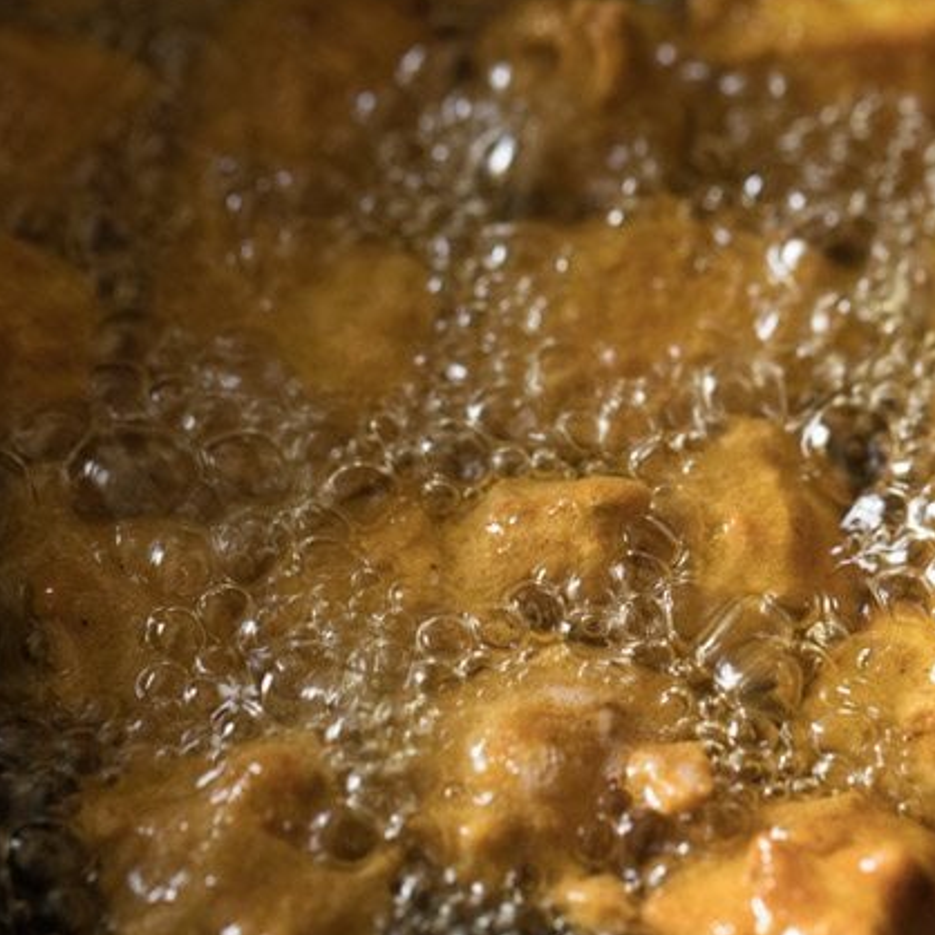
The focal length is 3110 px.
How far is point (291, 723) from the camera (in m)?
0.421
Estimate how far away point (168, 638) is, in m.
0.427
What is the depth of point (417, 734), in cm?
41.8
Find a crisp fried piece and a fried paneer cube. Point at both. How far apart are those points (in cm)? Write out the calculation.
Crisp fried piece: at (652, 300), depth: about 46.5 cm
Fried paneer cube: at (482, 544), depth: about 43.4 cm
Difference across the image: about 4.3 cm
Depth difference = 46.5 - 43.4 = 3.1 cm
Total distance = sqrt(difference across the image^2 + depth difference^2) = sqrt(4.3^2 + 3.1^2) = 5.3 cm
